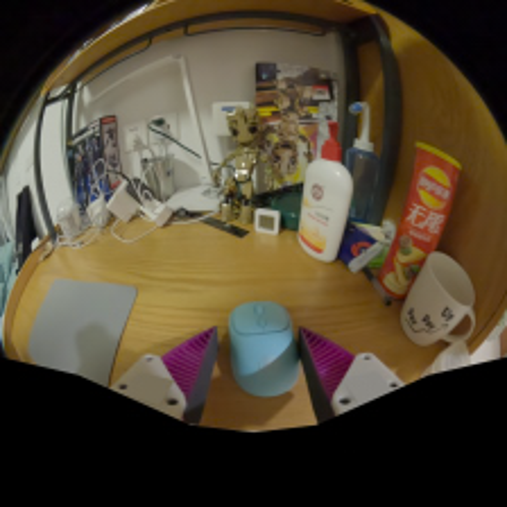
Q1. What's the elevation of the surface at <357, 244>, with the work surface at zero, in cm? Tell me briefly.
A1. It's 2.7 cm up.

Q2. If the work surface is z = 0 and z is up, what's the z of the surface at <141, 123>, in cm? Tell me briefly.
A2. It's 24.2 cm up.

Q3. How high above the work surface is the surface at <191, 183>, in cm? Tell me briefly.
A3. Its height is 3.7 cm.

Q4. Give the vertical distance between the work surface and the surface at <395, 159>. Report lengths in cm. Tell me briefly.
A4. Its height is 16.9 cm.

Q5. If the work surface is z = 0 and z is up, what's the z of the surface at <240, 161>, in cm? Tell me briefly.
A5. It's 11.4 cm up.

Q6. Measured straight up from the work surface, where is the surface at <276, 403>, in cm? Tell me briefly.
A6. It's 0.0 cm up.

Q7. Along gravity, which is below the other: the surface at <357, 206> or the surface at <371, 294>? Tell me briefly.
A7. It's the surface at <371, 294>.

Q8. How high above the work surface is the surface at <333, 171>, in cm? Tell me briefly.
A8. Its height is 14.0 cm.

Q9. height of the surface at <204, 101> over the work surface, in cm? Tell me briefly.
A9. It's 26.7 cm up.

